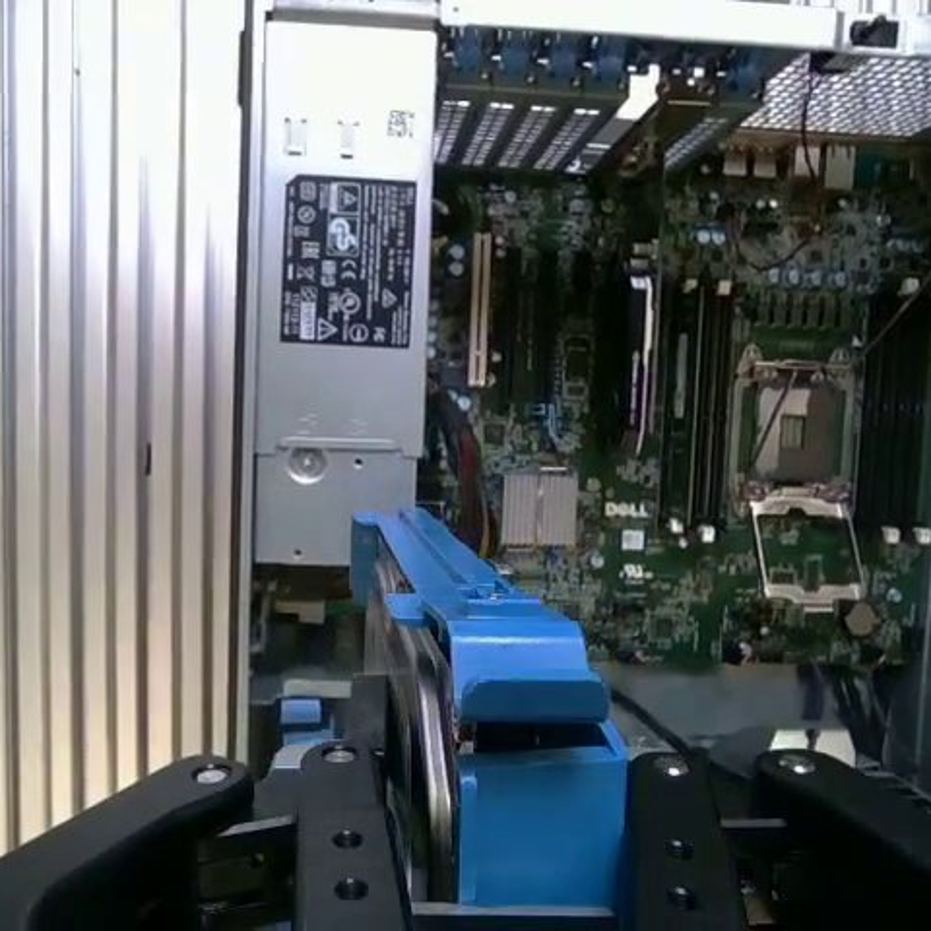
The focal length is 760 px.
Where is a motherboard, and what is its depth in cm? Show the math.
Pixel: (683, 363)
Edges: (456, 405), (928, 405)
Size in pixels = 928 - 456 = 472 px
Actual size ~ 28.9 cm
Distance = focal length * actual size / size in pixels = 760 * 28.9 / 472 = 46.5 cm
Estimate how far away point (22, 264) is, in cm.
45.0
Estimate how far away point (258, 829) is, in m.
0.095
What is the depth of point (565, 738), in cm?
10.4
